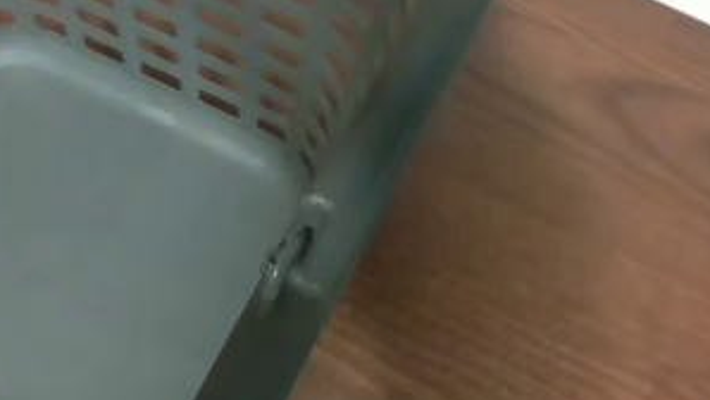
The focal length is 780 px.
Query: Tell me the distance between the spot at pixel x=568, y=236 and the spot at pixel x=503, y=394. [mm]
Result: Best guess: 111 millimeters.
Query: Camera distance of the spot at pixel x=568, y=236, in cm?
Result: The depth is 48.4 centimeters.
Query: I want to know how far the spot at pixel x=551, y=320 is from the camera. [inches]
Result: Estimated at 18.2 inches.
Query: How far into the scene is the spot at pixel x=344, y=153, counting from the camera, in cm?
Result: Looks like 19.1 centimeters.
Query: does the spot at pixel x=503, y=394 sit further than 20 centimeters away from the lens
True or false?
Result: True.
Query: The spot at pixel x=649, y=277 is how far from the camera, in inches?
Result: Estimated at 18.8 inches.
